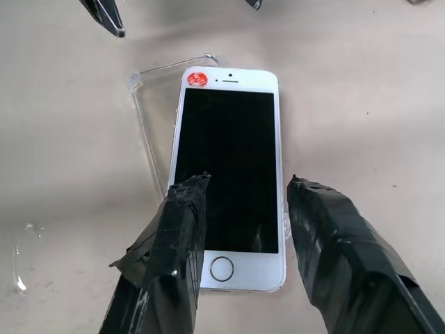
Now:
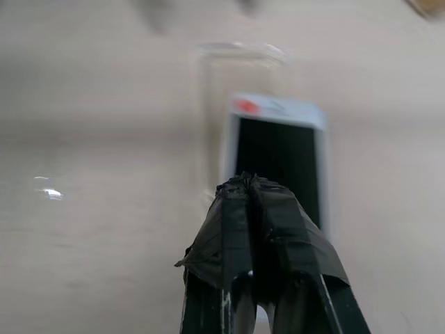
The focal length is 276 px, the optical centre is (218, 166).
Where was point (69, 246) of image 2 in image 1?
out of view
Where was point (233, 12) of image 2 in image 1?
[212, 38]
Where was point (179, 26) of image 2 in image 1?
[153, 66]
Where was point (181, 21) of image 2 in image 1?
[155, 59]
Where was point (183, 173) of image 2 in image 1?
hidden
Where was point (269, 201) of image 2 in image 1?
on the gripper
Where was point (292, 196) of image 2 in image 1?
on the gripper
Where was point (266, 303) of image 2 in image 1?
on the gripper
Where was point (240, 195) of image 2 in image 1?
on the gripper
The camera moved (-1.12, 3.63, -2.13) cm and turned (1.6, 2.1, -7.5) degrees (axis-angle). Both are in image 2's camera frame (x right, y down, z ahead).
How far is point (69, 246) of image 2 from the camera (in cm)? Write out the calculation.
In image 1: out of view, so can't triangulate
Depth by eye ≈ 13.5 cm
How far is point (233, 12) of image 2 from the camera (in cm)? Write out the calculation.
In image 1: (212, 38)
Lens distortion: small
Without the rotation = (212, 38) rotated by (-1.6, -2.1, 7.5) degrees = (218, 47)
Disparity in y = 47 − 12 = 35 px
Pixels from centre = 47 − 166 = -119 px
Depth = (focal length × move down − pixels from centre × move ahead) / disparity = (276 × 3.63 − (-119) × (-2.13)) / 35 = (1001.88 − 253.47) / 35 = 748.41 / 35 = 21.4 cm
